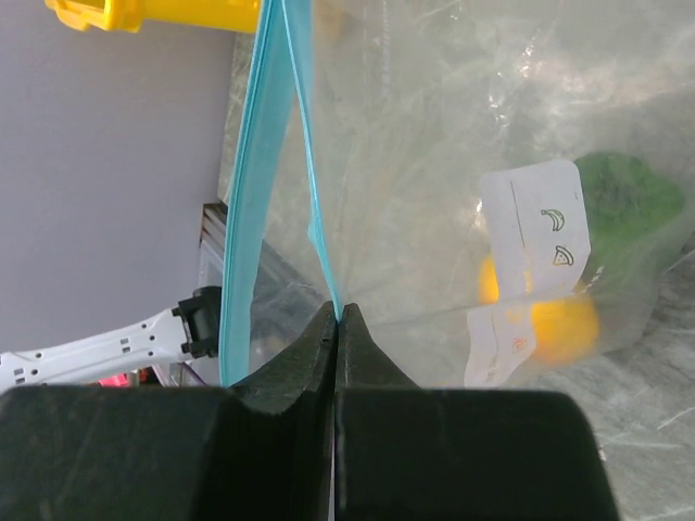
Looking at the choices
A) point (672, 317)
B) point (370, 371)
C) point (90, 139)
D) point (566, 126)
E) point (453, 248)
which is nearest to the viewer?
point (370, 371)

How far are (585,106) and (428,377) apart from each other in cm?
27.9

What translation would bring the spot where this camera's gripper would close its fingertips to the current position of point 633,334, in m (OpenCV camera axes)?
(0.198, 0.035, 0.144)

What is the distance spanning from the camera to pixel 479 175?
1.209 feet

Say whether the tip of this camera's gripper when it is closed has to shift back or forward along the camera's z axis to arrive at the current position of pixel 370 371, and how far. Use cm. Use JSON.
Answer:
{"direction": "back", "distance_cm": 6.4}

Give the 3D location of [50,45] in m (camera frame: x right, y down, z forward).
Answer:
(-0.400, -0.280, 0.554)

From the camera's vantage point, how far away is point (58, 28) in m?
0.55

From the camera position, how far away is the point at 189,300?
20.98 inches

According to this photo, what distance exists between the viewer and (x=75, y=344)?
0.48 m

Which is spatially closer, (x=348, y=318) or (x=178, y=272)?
(x=348, y=318)

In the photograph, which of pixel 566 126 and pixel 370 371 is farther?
pixel 566 126

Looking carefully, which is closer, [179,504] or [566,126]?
[179,504]

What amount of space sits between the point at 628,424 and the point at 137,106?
0.73 meters

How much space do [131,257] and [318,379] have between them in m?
0.79

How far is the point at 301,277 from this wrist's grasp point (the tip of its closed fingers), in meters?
0.46

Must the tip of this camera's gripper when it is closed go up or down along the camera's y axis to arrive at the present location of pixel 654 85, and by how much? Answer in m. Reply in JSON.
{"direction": "up", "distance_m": 0.129}

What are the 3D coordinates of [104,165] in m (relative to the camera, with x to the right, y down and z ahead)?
(-0.393, -0.145, 0.662)

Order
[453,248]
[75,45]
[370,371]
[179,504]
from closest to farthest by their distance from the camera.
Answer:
[179,504] → [370,371] → [453,248] → [75,45]

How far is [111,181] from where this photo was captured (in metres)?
0.68

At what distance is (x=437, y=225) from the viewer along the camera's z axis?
0.41m

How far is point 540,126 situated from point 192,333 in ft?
1.44

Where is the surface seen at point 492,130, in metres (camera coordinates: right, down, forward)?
(0.114, -0.107, 0.356)

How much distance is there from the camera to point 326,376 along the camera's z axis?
0.08 meters

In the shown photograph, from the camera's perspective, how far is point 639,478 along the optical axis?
301 millimetres

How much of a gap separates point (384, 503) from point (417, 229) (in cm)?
40.2

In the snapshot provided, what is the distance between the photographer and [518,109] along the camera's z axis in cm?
33.7
